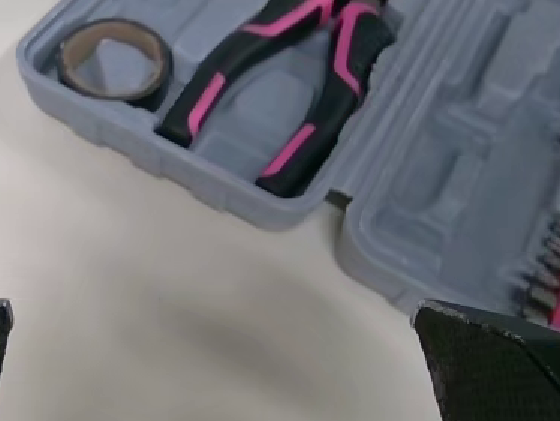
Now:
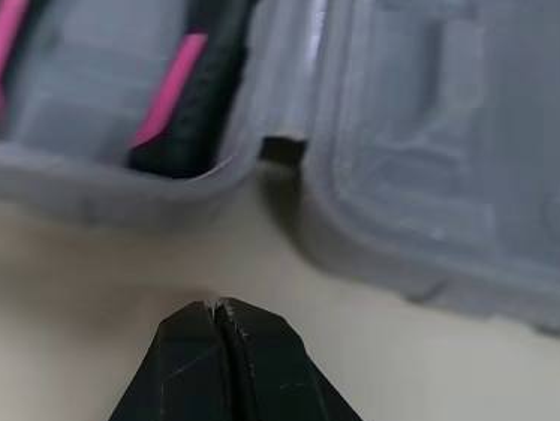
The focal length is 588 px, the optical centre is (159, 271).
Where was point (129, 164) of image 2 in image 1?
[255, 182]
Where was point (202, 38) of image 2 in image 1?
[313, 127]
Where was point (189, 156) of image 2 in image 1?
[288, 188]
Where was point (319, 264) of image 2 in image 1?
[343, 266]
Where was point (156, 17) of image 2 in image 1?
[292, 107]
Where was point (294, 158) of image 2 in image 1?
[343, 205]
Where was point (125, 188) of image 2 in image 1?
[251, 194]
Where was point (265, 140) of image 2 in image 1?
[330, 190]
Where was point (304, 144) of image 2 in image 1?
[351, 199]
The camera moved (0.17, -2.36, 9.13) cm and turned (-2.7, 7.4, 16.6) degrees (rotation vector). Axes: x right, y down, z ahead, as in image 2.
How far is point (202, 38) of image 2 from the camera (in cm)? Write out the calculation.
Match in image 1: (313, 127)
Lens distortion: small
Corrected for the turn = (313, 127) rotated by (2.7, -7.4, -16.6) degrees = (186, 74)
Parallax in y = 74 - 38 = 36 px
Pixels from centre = 74 - 271 = -197 px
Depth = (focal length * move down - pixels from centre * move ahead) / parallax = (588 * (-2.36) - (-197) * 9.13) / 36 = (-1387.68 - (-1798.61)) / 36 = 410.93 / 36 = 11.4 cm
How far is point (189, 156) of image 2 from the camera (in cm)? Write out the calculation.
Match in image 1: (288, 188)
Lens distortion: small
Corrected for the turn = (288, 188) rotated by (2.7, -7.4, -16.6) degrees = (179, 139)
Parallax in y = 139 - 156 = -17 px
Pixels from centre = 139 - 271 = -132 px
Depth = (focal length * move down - pixels from centre * move ahead) / parallax = (588 * (-2.36) - (-132) * 9.13) / (-17) = (-1387.68 - (-1205.16)) / (-17) = -182.52 / (-17) = 10.7 cm
